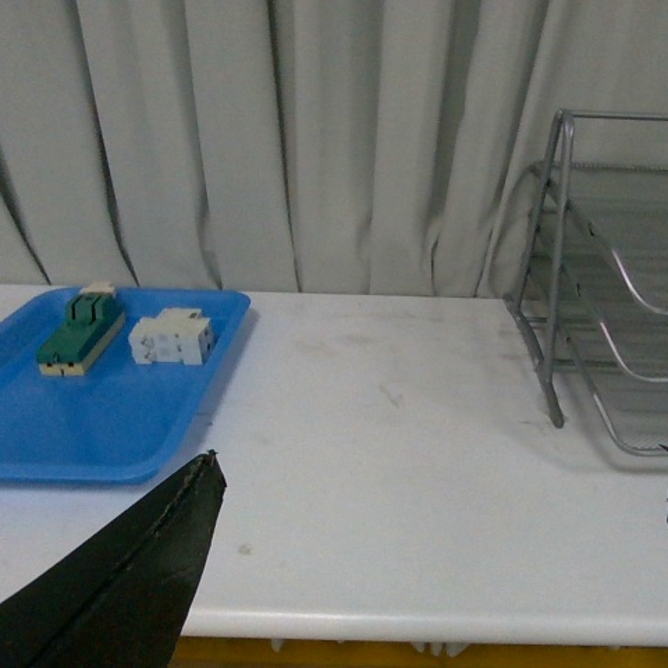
**Question:** What width must the gripper clear to close on the green-and-cream block at (78, 330)? I need it in m. Digits only.
**Answer:** 0.053

**Question:** Next: overall length of the green-and-cream block at (78, 330). I need it in m. Digits only.
**Answer:** 0.114

**Question:** If I drew a straight line from the blue tray at (81, 404) to the green-and-cream block at (78, 330), how long would it be? I need it in m. Digits only.
**Answer:** 0.093

